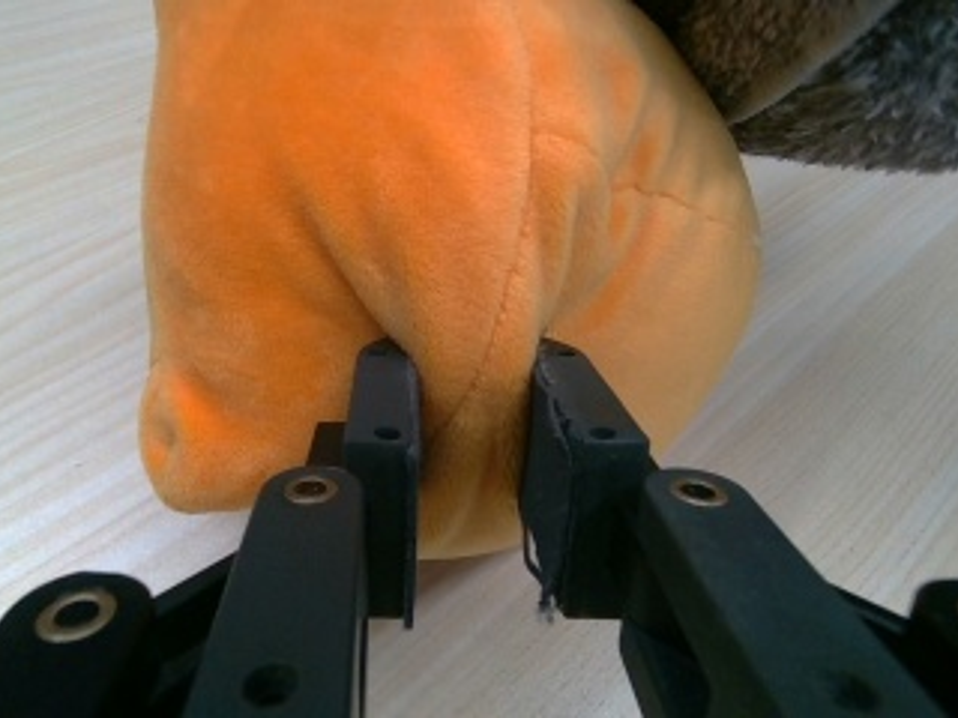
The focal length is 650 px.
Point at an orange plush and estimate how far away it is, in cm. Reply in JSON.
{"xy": [447, 178], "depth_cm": 8.6}
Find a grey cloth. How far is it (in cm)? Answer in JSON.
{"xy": [851, 82], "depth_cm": 12.0}
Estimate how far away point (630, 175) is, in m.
0.120
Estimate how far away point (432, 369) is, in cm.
9.3
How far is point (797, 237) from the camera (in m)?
0.247
